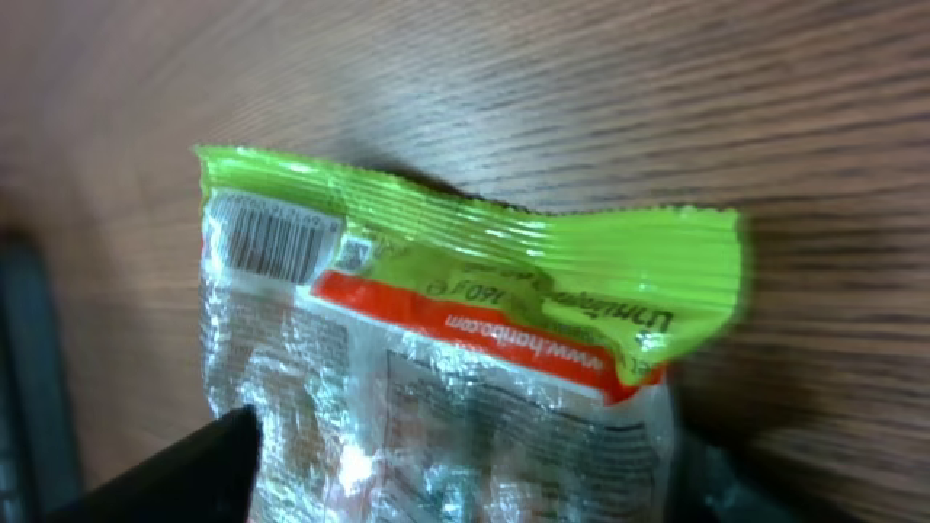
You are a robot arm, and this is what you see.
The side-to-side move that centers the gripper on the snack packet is 0.003 metres left.
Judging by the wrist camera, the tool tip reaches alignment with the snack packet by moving up.
